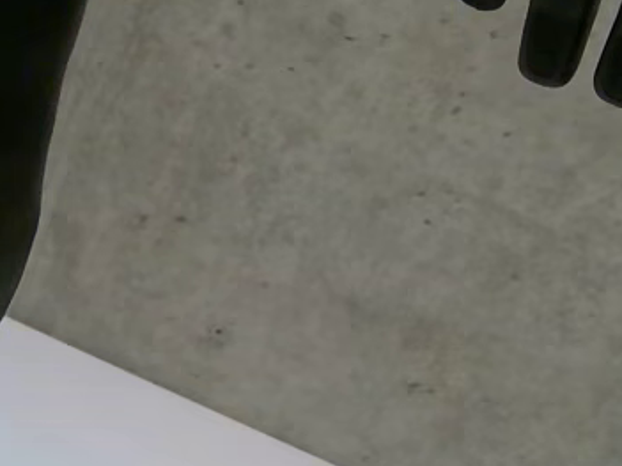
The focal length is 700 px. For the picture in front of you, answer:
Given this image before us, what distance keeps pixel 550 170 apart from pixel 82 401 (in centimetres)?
47.2

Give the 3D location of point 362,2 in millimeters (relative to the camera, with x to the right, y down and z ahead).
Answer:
(48, -213, 651)

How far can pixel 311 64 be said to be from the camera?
2.175 ft

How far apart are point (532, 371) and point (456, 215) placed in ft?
0.553

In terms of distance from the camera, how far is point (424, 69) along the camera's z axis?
2.130 feet

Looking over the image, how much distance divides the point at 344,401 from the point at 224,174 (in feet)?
0.830

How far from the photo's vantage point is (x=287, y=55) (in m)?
0.665

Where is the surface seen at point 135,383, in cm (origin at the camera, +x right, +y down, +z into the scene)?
(-17.3, 15.0, 69.6)

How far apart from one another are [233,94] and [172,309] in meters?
0.220

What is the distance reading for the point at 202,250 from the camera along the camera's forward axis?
695mm

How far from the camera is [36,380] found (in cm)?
62.5

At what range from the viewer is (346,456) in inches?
27.41

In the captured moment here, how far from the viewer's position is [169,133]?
688mm

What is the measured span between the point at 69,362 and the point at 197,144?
0.245 metres

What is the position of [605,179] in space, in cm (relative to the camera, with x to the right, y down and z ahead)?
(27.3, -4.9, 63.5)

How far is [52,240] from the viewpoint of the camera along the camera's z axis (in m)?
0.715

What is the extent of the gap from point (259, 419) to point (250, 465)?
0.077m

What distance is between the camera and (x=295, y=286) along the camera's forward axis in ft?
2.250
